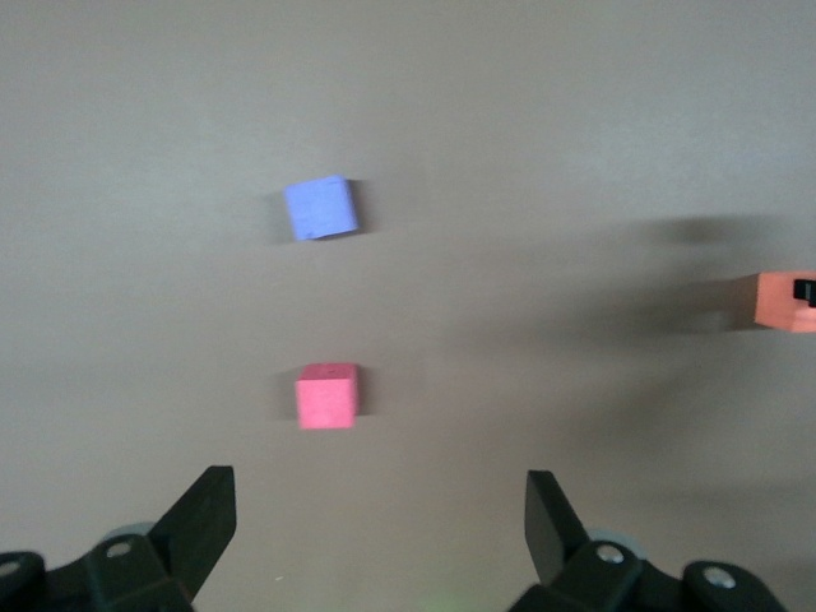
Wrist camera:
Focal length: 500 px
1. Is the red-pink cube at x=328, y=397 within 0.05m of the axis the gripper points along? Reply YES or NO.
NO
2. For reaching the purple-blue cube at x=320, y=207, does the red-pink cube at x=328, y=397 go up or down in the picture?
up
3. Hey, can you tell whether the gripper is left or right of the purple-blue cube at x=320, y=207 in this picture?
right
